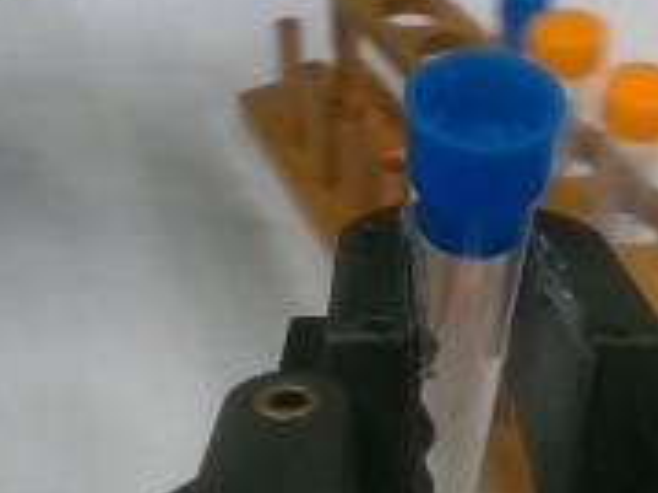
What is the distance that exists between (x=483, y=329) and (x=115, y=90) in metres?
0.36

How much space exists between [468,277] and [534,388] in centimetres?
1.9

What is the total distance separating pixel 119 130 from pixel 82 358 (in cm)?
13.1

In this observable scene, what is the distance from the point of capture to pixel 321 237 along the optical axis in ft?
1.06

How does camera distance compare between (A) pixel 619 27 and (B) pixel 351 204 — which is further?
(A) pixel 619 27

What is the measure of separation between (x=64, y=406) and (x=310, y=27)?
252 millimetres

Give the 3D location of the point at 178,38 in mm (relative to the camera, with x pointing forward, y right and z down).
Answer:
(437, -80, -112)

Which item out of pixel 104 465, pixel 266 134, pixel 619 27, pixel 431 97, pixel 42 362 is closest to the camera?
pixel 431 97

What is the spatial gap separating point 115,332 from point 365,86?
16.2 cm

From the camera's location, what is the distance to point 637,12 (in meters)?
0.44

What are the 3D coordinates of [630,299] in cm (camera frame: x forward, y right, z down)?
(7.8, 3.0, 0.5)

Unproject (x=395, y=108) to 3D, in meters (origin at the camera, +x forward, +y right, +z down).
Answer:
(0.371, 0.032, -0.064)

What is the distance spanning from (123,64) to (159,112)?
48 mm

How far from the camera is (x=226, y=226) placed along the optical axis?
13.32 inches

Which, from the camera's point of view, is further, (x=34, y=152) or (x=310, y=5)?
(x=310, y=5)

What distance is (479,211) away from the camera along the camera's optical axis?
0.224ft

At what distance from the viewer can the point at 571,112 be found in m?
0.22

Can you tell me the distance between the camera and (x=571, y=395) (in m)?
0.07

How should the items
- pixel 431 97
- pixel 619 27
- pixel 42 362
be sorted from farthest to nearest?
pixel 619 27 → pixel 42 362 → pixel 431 97

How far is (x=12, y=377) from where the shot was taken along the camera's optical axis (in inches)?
11.48

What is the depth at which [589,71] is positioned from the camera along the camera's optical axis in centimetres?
20.6

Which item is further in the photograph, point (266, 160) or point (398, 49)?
point (266, 160)

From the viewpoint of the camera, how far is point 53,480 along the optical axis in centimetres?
26.4
